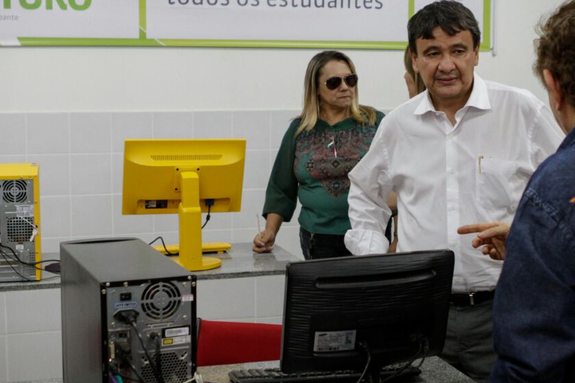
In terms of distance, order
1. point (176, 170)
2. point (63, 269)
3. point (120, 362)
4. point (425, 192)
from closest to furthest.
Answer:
1. point (120, 362)
2. point (63, 269)
3. point (425, 192)
4. point (176, 170)

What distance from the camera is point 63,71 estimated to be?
13.4 ft

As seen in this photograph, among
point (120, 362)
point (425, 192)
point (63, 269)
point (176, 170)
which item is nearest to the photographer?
point (120, 362)

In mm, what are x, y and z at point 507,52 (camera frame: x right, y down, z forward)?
(1339, -850, 4674)

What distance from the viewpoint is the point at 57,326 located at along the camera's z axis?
371cm

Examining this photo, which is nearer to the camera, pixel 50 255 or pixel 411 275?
pixel 411 275

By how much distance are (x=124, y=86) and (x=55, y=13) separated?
1.69 feet

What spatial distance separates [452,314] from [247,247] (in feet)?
5.21

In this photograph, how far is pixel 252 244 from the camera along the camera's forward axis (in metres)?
3.73

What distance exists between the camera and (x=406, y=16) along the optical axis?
450 cm

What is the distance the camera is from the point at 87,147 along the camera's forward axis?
13.5ft

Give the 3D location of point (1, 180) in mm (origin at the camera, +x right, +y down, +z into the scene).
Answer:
(-1059, -40, 2866)

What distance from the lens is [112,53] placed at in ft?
13.6

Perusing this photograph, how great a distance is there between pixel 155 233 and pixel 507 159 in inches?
96.3

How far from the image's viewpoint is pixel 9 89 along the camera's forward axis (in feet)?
13.2

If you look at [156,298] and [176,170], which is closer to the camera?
[156,298]

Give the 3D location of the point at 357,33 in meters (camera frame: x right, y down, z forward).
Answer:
(0.40, -0.92, 4.45)

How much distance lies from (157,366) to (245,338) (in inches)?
39.0

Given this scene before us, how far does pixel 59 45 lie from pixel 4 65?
0.98 feet

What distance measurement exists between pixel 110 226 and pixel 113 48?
3.15ft

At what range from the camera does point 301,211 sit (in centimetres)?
356

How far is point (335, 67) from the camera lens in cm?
342

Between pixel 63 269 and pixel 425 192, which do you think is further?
pixel 425 192
